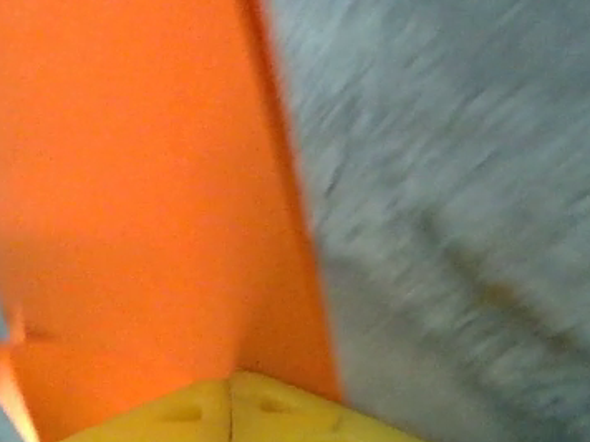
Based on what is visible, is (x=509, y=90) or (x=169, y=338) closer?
(x=509, y=90)

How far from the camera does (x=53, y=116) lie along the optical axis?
0.353ft

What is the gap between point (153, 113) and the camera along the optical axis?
0.292 feet

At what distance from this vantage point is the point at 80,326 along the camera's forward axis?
0.126 meters

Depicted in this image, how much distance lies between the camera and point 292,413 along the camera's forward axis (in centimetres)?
8.2

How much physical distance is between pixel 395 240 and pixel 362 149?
0.033 feet

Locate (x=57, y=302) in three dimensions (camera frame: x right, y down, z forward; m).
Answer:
(-0.049, 0.017, 0.130)

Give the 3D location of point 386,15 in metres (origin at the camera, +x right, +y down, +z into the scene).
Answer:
(0.009, -0.020, 0.062)

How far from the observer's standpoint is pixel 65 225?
0.384 ft

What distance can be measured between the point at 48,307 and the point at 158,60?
7.1 centimetres

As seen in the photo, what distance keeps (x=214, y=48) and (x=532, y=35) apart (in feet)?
0.124

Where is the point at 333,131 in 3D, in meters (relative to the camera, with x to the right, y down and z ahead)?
(0.004, -0.010, 0.070)

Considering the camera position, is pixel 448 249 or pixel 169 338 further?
pixel 169 338

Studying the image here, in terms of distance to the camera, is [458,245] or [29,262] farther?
[29,262]

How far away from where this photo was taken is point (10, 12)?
0.349 feet

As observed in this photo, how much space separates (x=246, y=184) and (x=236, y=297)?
0.69 inches

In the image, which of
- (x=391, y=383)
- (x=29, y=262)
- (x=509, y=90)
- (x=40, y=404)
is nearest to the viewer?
(x=509, y=90)

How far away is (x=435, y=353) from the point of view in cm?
7.2

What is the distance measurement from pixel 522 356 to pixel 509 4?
0.033m

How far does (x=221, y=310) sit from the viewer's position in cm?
9.3

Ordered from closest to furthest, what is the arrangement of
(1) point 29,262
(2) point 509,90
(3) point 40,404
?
(2) point 509,90
(1) point 29,262
(3) point 40,404

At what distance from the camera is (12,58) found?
0.364 ft

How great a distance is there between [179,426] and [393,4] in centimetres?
5.2
